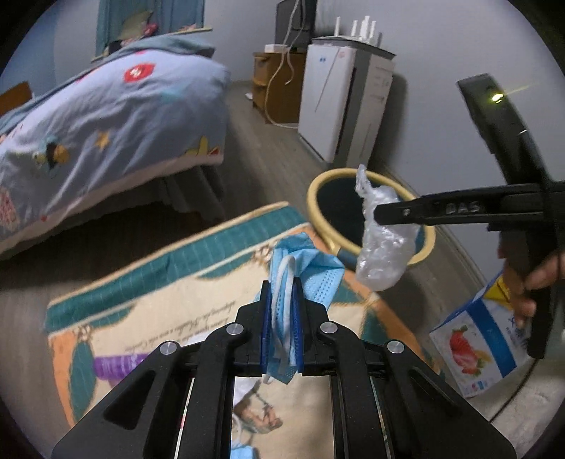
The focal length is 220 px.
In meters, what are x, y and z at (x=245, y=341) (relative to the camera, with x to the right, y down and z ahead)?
(-0.014, 0.039, 0.071)

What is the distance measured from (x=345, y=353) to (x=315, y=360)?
10mm

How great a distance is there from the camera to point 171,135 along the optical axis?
0.34 meters

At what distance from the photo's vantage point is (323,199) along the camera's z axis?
0.45 meters

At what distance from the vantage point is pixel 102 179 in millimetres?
344

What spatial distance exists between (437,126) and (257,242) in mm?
779

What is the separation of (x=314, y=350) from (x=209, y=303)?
231 mm

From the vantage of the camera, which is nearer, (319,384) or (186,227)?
(319,384)

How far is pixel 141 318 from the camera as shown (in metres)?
0.23

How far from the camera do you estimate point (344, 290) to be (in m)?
0.29

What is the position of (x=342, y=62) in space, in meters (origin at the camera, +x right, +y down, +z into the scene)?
(0.220, -0.627, 0.593)

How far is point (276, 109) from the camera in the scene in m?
1.24

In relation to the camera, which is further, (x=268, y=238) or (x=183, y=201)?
(x=183, y=201)

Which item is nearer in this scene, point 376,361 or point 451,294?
point 376,361

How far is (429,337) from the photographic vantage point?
45.6cm

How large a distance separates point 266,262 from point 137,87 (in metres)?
0.43

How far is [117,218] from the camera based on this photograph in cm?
64.8

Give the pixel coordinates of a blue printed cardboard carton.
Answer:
[483, 339]
